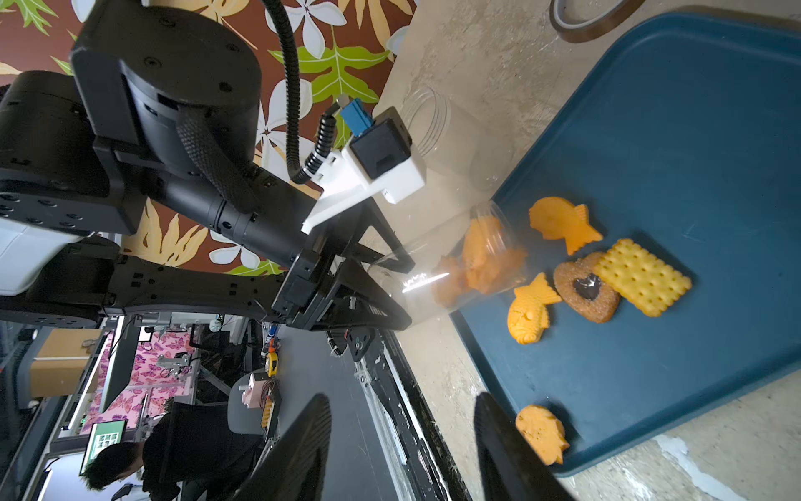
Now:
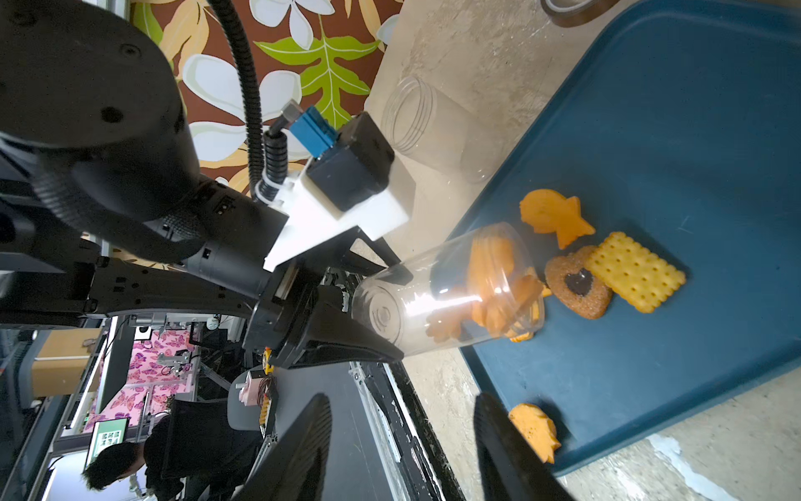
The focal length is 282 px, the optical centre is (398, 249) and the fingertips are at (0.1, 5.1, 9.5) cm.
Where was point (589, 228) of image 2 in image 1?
[597, 235]
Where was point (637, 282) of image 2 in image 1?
[644, 286]
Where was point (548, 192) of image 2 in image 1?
[557, 199]
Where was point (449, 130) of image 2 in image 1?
[460, 140]
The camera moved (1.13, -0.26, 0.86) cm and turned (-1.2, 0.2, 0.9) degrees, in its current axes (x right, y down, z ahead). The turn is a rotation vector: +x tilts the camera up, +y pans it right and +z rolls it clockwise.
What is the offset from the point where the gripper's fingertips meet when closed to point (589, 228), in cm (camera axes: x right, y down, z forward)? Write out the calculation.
Match in image 1: (597, 235)
Lens distortion: small
With the camera's turn undone = (597, 235) rotated by (1.2, -0.2, -0.9) degrees = (596, 226)
Parallax in x = 596 - 589 = 7 px, too small to triangulate
Depth by eye ≈ 21.9 cm
Right of the camera = (x - centre x) · depth / focal length = (589 - 398) · 21.9 / 282 = 14.8 cm
Down from the camera = (y - centre y) · depth / focal length = (228 - 249) · 21.9 / 282 = -1.6 cm
From the fingertips = (right, down, depth) - fingertips = (14.8, -1.6, 21.9) - (0.1, 5.1, 9.5) = (14.7, -6.7, 12.4) cm
Between the fingers? no
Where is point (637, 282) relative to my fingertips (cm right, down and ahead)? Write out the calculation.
Match in image 1: (644, 286)
Lens distortion: small
With the camera's turn undone = (644, 286) rotated by (1.2, -0.2, -0.9) degrees = (642, 276)
Parallax in y = 276 - 282 = -6 px, too small to triangulate
Depth by eye ≈ 18.7 cm
Right of the camera ≈ 15.9 cm
Down from the camera ≈ 2.0 cm
From the fingertips = (right, down, depth) - fingertips = (15.9, 2.0, 18.7) - (0.1, 5.1, 9.5) = (15.8, -3.1, 9.2) cm
Between the fingers? no
